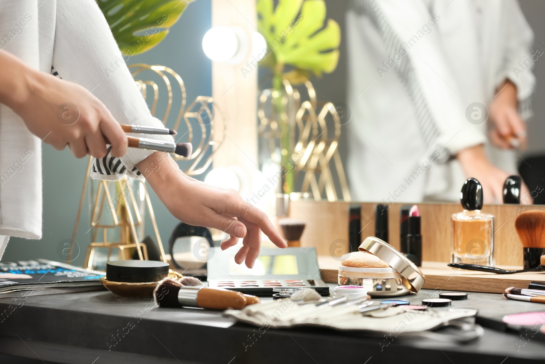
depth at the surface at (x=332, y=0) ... 1.38 m.
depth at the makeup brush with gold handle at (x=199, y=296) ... 0.88 m.
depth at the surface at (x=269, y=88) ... 1.48 m.
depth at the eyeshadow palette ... 1.09 m.
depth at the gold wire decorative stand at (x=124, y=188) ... 1.29 m.
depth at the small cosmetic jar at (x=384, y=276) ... 0.97 m.
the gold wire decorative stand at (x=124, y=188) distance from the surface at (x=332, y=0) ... 0.51 m.
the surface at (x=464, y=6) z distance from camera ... 1.24 m.
